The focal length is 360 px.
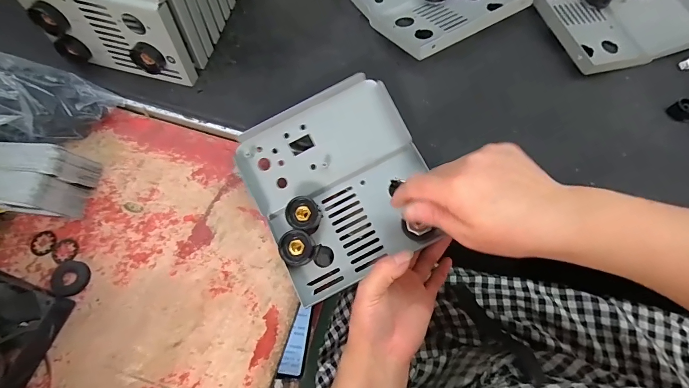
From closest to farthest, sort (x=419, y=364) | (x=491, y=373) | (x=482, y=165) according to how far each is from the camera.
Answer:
(x=482, y=165) → (x=491, y=373) → (x=419, y=364)

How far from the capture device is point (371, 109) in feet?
1.127

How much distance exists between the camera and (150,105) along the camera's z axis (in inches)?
15.18

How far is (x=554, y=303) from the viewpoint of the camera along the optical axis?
42.4 cm

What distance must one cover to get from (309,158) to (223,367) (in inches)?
7.79

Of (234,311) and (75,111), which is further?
(75,111)

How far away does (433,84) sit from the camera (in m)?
0.380

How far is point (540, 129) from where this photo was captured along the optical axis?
360 mm

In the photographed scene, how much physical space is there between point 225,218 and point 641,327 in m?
0.468

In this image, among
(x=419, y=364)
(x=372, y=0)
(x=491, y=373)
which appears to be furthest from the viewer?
(x=372, y=0)

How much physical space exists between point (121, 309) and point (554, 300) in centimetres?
46.5

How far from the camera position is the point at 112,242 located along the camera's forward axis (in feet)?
1.122

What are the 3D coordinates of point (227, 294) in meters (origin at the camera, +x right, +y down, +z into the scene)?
(-0.106, 0.091, 0.324)

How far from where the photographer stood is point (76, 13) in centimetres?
33.4

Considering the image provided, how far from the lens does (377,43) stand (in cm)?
39.4

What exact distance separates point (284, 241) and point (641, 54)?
43.9 cm

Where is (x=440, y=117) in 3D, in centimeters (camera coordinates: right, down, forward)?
(10.0, -8.0, 37.0)

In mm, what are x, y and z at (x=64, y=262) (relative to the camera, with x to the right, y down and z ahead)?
(-259, 63, 331)

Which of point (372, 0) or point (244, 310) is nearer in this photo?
point (244, 310)

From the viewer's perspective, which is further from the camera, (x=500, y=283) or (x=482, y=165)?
(x=500, y=283)

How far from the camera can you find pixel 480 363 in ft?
1.153

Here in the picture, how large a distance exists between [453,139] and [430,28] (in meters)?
0.132

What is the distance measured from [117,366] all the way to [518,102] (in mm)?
451
